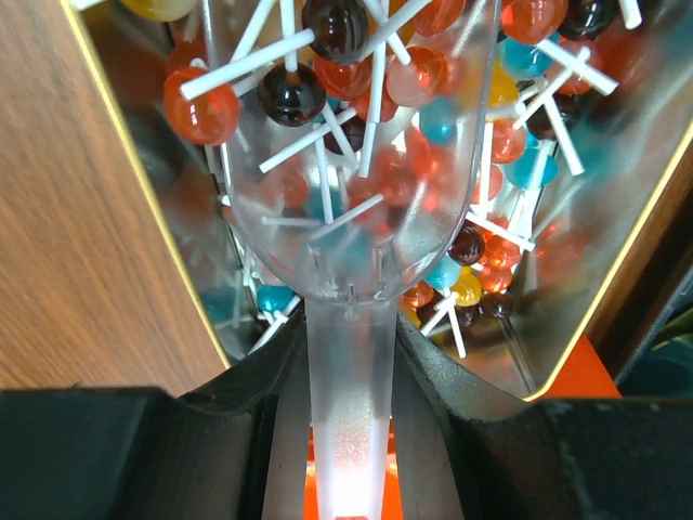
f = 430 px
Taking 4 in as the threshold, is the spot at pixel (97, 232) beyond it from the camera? yes
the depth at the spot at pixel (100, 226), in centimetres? approximately 15.1 cm
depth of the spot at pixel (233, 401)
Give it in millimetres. approximately 71 mm
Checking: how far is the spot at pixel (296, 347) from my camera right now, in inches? approximately 4.2 in
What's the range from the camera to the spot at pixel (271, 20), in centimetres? approximately 8.9 cm
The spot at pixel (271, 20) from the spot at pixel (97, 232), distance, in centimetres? approximately 10.6 cm
